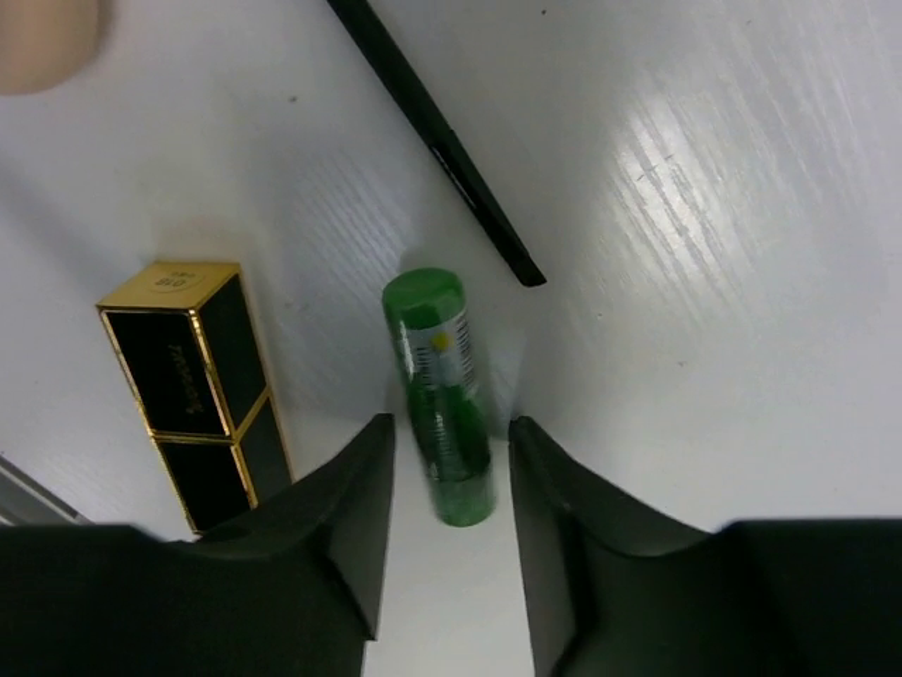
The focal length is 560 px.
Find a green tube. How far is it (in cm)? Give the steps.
Position in the image: (436, 368)
Edge pixels: (408, 406), (478, 389)
Size in the image = sqrt((478 - 408)^2 + (406 - 389)^2) = 72 px
Actual size: about 1.7 cm
Depth = focal length * actual size / size in the image = 560 * 1.7 / 72 = 13.2 cm
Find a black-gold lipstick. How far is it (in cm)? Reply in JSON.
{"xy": [192, 382], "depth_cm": 12.6}
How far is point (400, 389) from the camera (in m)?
0.147
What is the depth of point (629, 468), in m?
0.154
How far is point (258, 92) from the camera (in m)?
0.110
